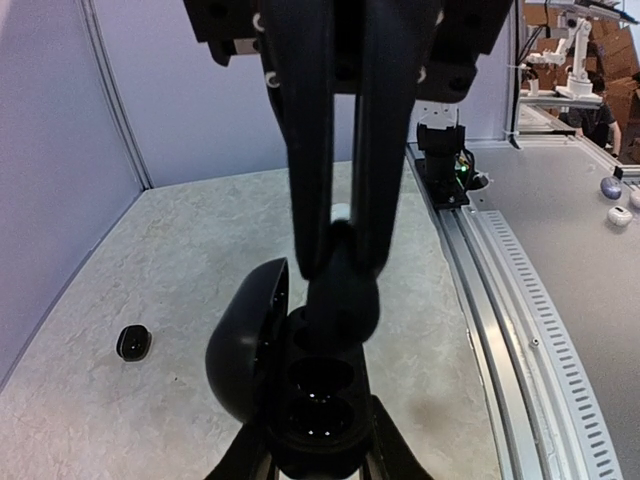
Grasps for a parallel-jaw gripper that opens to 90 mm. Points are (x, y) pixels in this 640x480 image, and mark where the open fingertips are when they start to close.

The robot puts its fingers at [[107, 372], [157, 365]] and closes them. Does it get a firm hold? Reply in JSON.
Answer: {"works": false, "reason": "misses"}

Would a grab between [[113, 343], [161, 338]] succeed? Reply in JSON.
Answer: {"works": true}

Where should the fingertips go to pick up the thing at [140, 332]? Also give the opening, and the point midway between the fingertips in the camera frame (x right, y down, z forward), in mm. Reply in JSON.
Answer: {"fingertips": [[111, 349], [160, 339]], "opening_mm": 85, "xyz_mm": [-256, 154, 416]}

